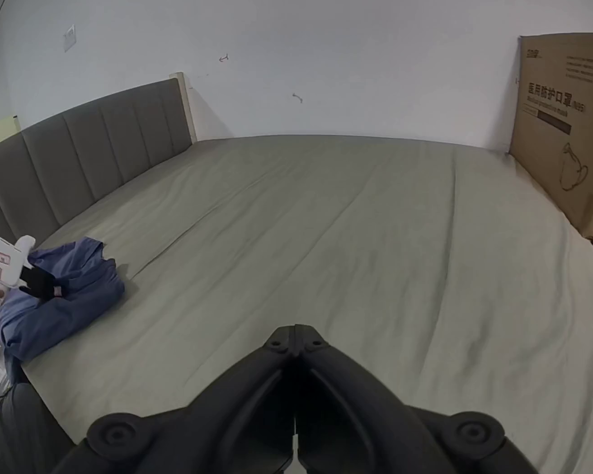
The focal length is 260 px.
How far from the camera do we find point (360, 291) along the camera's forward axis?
0.35m

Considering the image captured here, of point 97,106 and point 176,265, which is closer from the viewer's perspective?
point 176,265

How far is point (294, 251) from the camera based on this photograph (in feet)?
1.41

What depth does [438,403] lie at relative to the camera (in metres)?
0.21

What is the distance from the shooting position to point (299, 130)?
106.9cm

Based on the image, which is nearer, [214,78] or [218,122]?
[214,78]

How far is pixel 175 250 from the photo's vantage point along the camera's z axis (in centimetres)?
46.2

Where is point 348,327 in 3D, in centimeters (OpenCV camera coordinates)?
(6.5, 11.3, 30.4)

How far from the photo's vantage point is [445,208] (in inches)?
19.50

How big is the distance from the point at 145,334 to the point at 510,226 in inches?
27.24

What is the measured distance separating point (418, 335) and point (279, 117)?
41.09 inches

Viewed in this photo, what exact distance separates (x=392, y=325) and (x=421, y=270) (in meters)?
0.11

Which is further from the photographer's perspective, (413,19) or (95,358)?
(413,19)

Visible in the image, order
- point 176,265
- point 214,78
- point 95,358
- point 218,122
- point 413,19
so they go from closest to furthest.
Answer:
point 95,358 → point 176,265 → point 413,19 → point 214,78 → point 218,122

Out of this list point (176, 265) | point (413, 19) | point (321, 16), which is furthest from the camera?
point (321, 16)

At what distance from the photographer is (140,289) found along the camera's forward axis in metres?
0.38

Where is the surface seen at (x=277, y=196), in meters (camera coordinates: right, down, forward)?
(-0.044, -0.096, 0.597)

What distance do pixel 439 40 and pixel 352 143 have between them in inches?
21.43

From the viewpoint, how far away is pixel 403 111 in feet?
2.91

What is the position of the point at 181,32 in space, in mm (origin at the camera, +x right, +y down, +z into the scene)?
(-558, -991, 898)

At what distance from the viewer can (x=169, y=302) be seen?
357mm

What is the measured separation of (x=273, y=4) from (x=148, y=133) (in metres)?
0.76

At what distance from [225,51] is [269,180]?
0.76 metres
